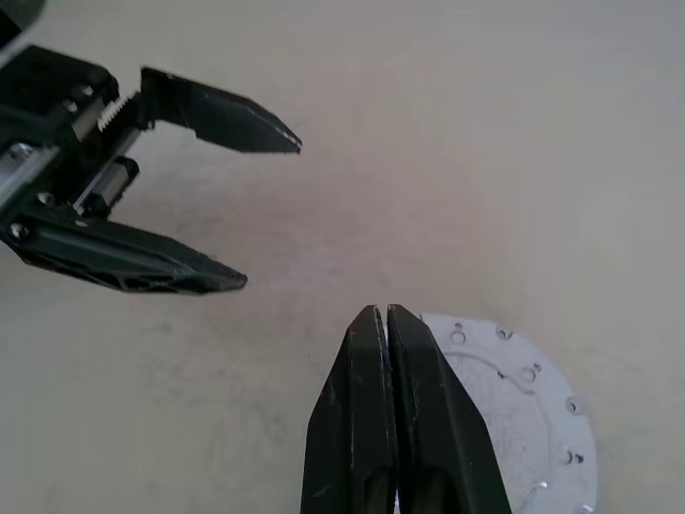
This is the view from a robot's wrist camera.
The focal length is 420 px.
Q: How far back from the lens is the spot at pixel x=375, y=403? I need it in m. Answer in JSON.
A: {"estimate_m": 0.068}
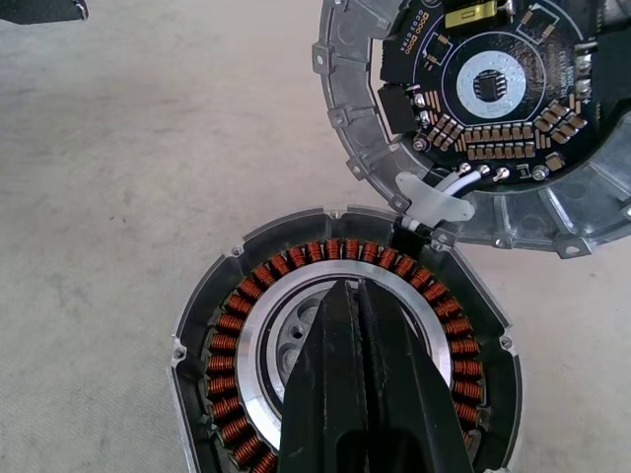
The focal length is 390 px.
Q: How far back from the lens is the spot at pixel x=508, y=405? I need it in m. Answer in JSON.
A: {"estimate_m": 0.097}
